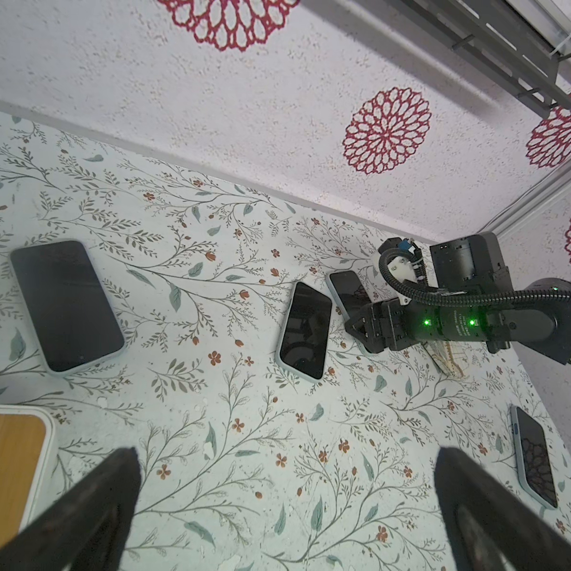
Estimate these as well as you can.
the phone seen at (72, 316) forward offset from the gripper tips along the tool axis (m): 0.220
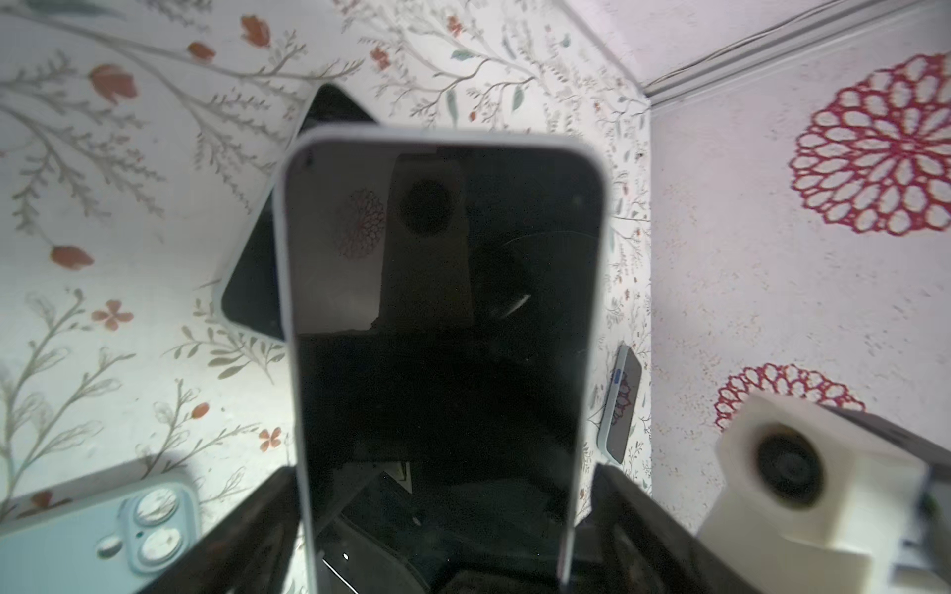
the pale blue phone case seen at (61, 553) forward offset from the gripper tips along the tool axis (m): 0.012
